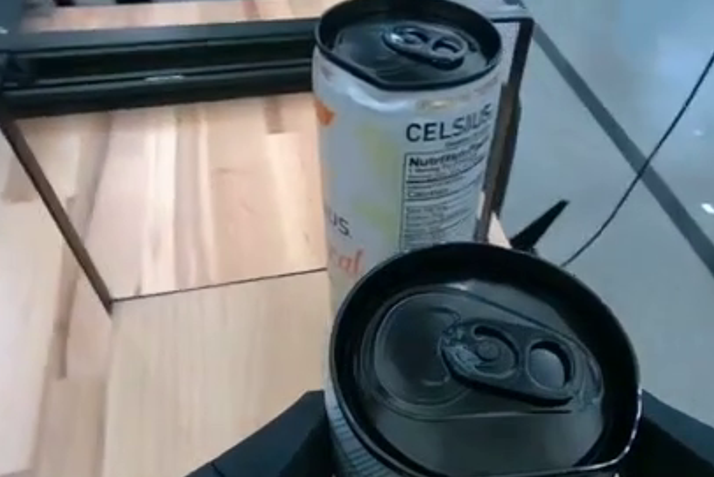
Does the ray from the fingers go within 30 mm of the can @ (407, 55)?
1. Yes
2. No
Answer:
2
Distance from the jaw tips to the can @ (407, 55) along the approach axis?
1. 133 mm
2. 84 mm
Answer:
2
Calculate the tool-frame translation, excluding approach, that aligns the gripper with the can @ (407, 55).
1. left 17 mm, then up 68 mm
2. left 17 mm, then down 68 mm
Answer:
1
